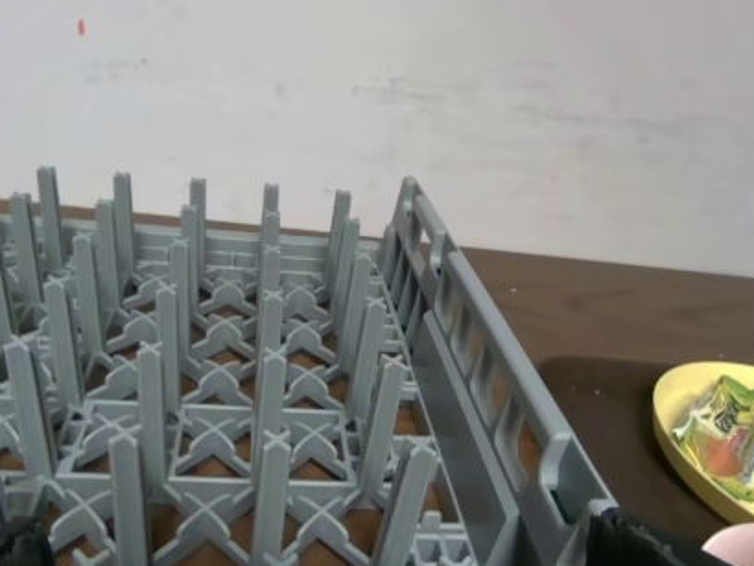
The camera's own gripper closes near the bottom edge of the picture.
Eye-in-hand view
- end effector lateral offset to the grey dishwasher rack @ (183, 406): Left 7 cm
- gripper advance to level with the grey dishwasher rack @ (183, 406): 22 cm
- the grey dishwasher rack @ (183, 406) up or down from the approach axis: Down
